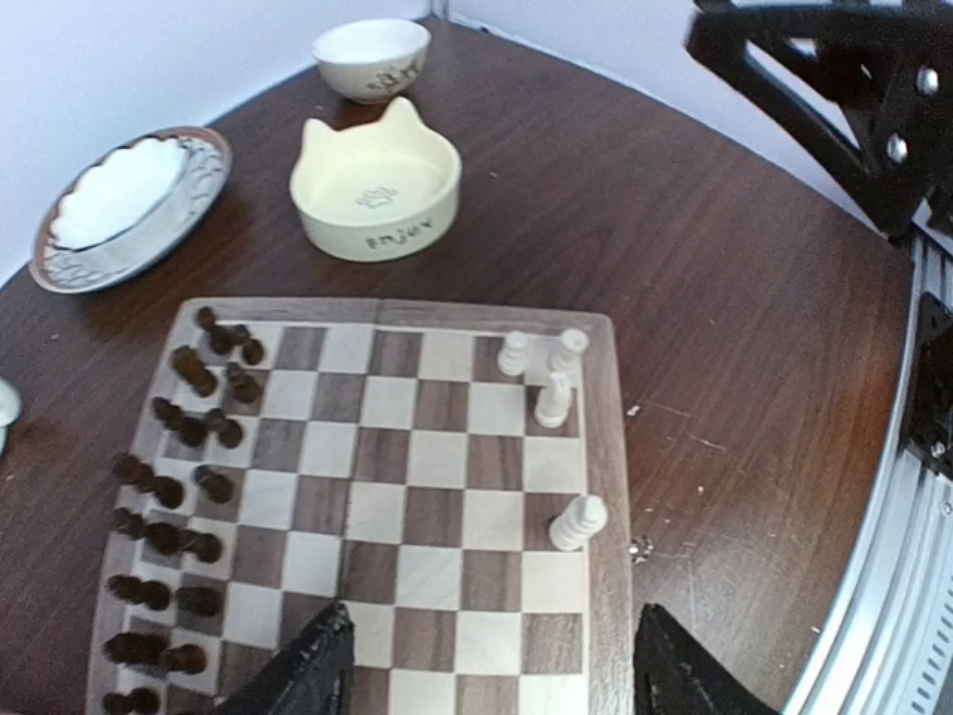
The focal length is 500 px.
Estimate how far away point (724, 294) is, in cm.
35.3
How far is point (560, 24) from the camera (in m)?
0.559
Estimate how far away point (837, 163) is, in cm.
10.7
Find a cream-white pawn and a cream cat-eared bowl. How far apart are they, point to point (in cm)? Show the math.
Cream-white pawn: pixel (584, 517), depth ~ 19.2 cm
Cream cat-eared bowl: pixel (375, 186), depth ~ 37.7 cm
Offset in the image plane ~ 24.3 cm
Depth offset = 37.7 - 19.2 = 18.5 cm
Total distance = sqrt(offset in the image plane**2 + depth offset**2) = sqrt(24.3**2 + 18.5**2) = 30.5 cm
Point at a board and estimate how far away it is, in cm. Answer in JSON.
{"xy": [398, 475], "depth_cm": 24.9}
